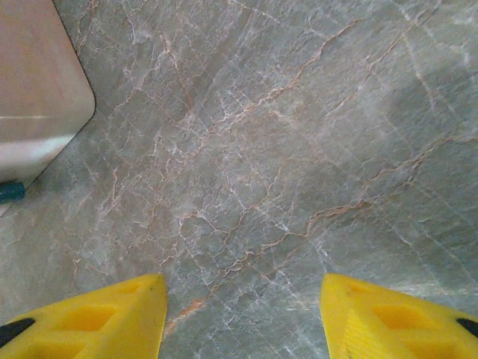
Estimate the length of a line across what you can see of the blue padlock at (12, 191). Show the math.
Actual size ≈ 1.5 cm
Opposite edges: (12, 182), (12, 200)
Size in the image = 200 - 182 = 18 px
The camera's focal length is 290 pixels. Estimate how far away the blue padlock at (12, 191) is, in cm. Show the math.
Depth = focal length × actual size / size in the image = 290 × 1.5 / 18 = 24.2 cm
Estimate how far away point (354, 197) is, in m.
0.112
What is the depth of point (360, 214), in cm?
11.2
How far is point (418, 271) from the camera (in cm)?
10.5
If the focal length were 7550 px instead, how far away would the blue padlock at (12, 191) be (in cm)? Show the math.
Depth = focal length × actual size / size in the image = 7550 × 1.5 / 18 = 629.2 cm
